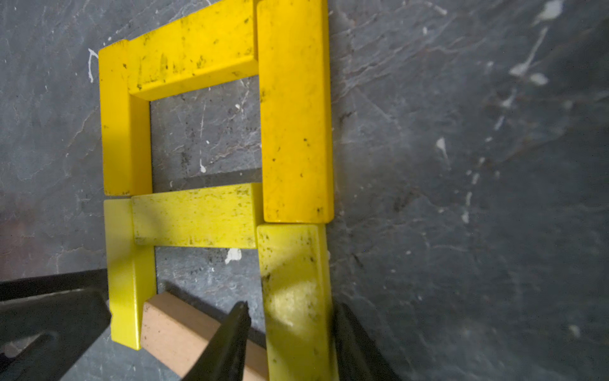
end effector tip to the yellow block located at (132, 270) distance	4.2 inches
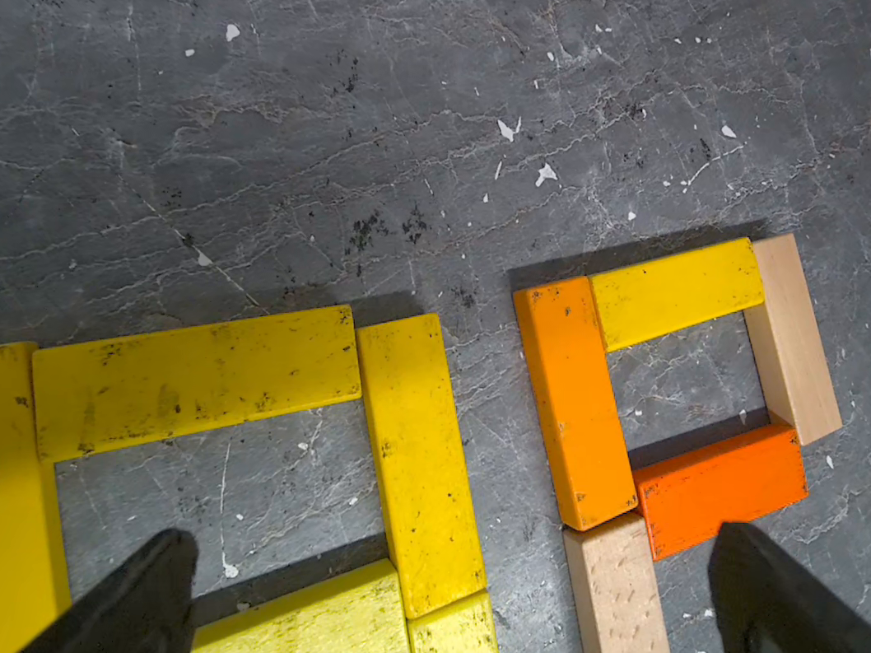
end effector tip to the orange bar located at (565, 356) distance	5.0 inches
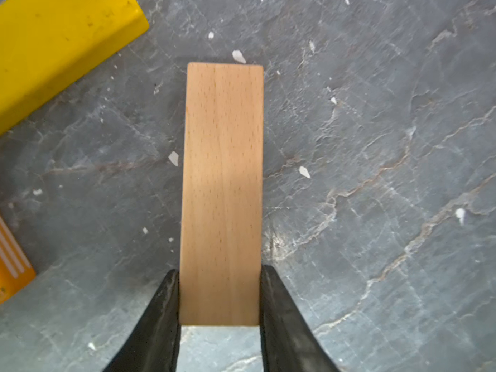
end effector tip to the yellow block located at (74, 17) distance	4.3 inches
